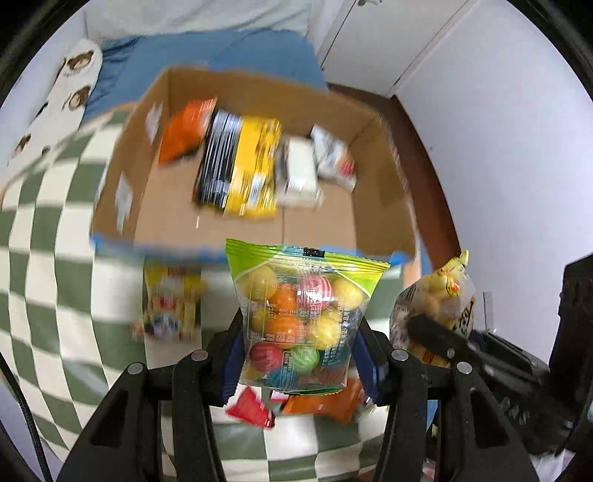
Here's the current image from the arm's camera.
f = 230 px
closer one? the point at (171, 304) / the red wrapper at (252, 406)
the point at (171, 304)

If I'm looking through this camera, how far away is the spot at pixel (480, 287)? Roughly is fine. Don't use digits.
one hundred thirty-two centimetres

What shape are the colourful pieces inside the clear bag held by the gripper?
They are round, like little balls.

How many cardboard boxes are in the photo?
There is one cardboard box.

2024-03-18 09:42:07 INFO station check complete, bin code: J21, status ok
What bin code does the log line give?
The bin code is J21.

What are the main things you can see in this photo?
There is a cardboard box with snack packets in it, a clear bag of colourful balls held by a black gripper, more packets and a checked cloth.

